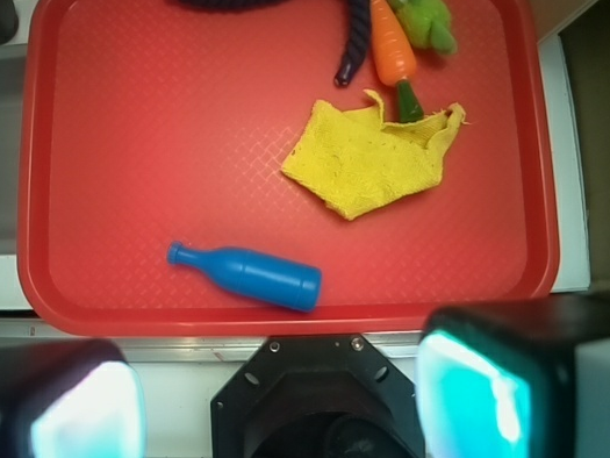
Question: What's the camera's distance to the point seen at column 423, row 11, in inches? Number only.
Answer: 11.2

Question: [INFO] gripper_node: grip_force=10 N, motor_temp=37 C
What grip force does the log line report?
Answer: 10 N

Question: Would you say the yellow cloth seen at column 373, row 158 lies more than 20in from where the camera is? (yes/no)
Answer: no

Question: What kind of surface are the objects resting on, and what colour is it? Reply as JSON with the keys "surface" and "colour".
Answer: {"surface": "tray", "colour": "red"}

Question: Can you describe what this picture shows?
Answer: Several objects, including a toy bottle, a piece of cloth, a toy carrot and a dark rope, lie on a tray in front of a robot gripper.

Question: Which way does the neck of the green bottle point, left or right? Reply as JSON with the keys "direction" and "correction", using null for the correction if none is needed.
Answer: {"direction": "left", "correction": "The bottle is blue, not green."}

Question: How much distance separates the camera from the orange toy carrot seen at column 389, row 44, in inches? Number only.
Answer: 11.2

